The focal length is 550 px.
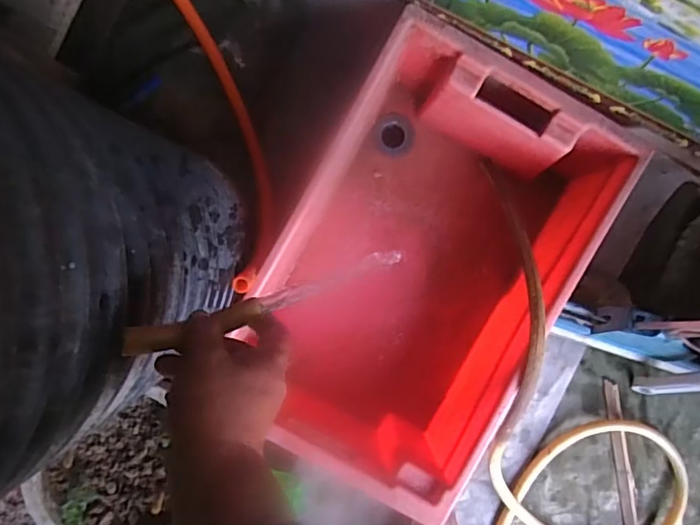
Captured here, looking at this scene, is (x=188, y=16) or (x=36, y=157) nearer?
(x=36, y=157)

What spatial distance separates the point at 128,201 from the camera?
394 mm

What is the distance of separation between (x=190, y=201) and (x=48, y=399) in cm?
27.7

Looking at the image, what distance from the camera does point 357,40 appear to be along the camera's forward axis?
0.796m

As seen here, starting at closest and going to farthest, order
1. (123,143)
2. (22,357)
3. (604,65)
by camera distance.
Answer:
(22,357) < (123,143) < (604,65)

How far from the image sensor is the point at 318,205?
0.907 m

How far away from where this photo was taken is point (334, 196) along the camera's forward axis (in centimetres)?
91.6

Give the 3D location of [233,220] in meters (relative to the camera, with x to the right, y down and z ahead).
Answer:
(-0.148, -0.053, 0.700)

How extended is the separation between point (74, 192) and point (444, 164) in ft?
2.227

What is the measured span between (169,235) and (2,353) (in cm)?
22.4

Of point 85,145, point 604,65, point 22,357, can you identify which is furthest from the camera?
point 604,65

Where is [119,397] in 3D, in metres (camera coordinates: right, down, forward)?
(-0.180, 0.106, 0.425)

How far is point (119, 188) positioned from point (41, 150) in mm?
84

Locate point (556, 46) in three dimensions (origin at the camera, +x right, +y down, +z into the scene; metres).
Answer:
(0.244, -0.254, 0.655)

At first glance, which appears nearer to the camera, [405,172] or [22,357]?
[22,357]

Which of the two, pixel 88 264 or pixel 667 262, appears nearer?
pixel 88 264

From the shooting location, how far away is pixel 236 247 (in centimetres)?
69.1

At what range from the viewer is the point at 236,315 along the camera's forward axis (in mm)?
408

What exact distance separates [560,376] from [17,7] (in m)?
0.995

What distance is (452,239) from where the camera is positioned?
0.905m

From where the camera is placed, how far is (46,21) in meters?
0.793

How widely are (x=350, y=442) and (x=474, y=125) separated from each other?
54.1 cm

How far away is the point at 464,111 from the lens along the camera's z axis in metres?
0.788
